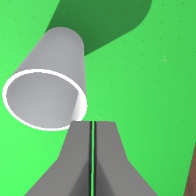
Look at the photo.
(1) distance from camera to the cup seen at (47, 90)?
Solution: Its depth is about 24.1cm.
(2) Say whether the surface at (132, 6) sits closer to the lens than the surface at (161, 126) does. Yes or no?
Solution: Yes.
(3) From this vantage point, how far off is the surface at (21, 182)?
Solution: Roughly 47.6cm.
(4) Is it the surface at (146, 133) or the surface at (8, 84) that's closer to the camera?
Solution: The surface at (8, 84), by the look of it.
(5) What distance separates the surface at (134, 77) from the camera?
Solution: 28.7cm or so.
